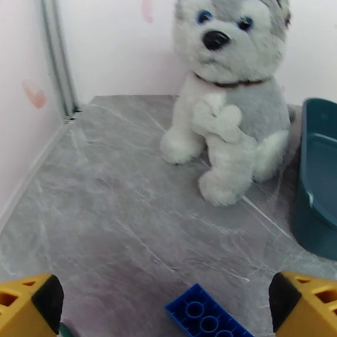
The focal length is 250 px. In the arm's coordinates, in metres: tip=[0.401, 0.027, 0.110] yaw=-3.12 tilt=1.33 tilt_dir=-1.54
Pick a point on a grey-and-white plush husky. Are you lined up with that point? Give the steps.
Grey-and-white plush husky: pixel (226, 91)
Where the gripper would land if it went straight down: (174, 332)
Offset right in the picture ≈ 0.052 m
Offset up in the picture ≈ 0.163 m
Picture right, in the arm's axes = (cos(yaw), sin(yaw)) = (cos(-3.12), sin(-3.12)) = (-1.000, -0.022)
Picture up, in the arm's axes = (-sin(yaw), cos(yaw)) = (0.022, -1.000)
Move = offset right · picture right + offset up · picture up = 0.052 · (-1.000, -0.022) + 0.163 · (0.022, -1.000) = (-0.048, -0.164) m
New position = tip + move = (0.401, 0.027) + (-0.048, -0.164) = (0.353, -0.137) m
Distance to move = √((-0.048)² + (-0.164)²) = 0.171 m
Lined up (within 0.02 m)? 0.171 ≥ 0.02, so no
